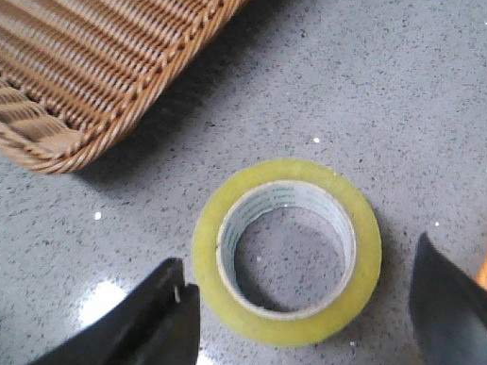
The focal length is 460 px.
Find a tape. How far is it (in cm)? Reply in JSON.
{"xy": [290, 182], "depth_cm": 28.9}
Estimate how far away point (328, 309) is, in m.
0.259
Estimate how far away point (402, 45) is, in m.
0.377
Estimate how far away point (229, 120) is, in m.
0.357
